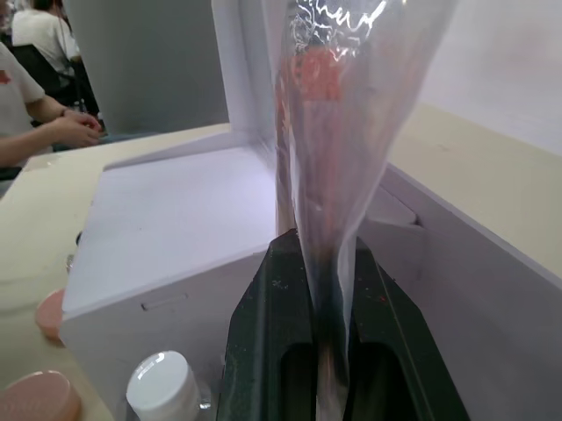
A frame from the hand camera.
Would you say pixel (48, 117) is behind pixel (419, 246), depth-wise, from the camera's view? Yep
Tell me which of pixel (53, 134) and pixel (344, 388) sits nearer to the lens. It's pixel (344, 388).
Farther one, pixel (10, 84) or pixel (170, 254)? I think pixel (10, 84).
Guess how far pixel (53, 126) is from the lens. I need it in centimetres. I'd say 83.7 cm.
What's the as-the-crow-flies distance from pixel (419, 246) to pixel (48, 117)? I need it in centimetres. Estimated: 107.9 cm.
